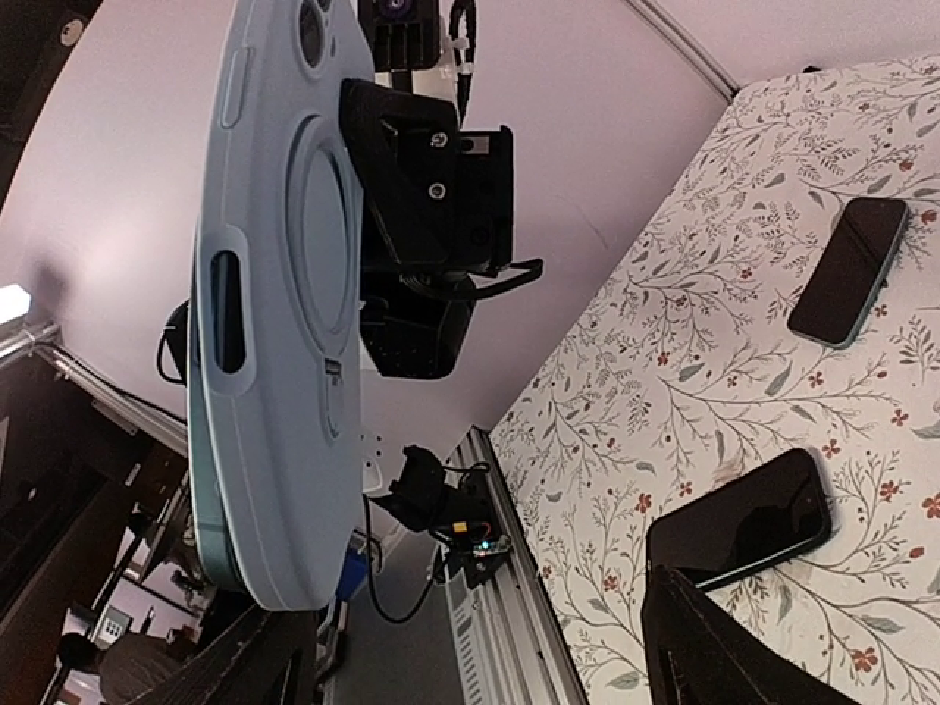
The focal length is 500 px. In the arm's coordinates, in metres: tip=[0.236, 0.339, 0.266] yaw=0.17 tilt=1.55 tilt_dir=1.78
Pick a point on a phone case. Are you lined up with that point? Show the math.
Phone case: pixel (272, 441)
Going straight down, the gripper lands at: (478, 606)
Offset right in the image ≈ 0.009 m (as if seen from straight overhead; perspective puts the point's pixel left of the landing spot)
Offset up in the image ≈ 0.007 m
Image right, in the arm's axes = (cos(yaw), sin(yaw)) = (cos(0.17), sin(0.17)) = (0.986, 0.169)
Image up, in the arm's axes = (-sin(yaw), cos(yaw)) = (-0.169, 0.986)
Move = offset right · image right + offset up · image up = 0.009 · (0.986, 0.169) + 0.007 · (-0.169, 0.986) = (0.008, 0.008) m
New position = tip + move = (0.236, 0.339) + (0.008, 0.008) = (0.244, 0.347) m
Length of the move = √(0.008² + 0.008²) = 0.011 m
Lined up (within 0.02 m)? 0.011 < 0.02, so yes
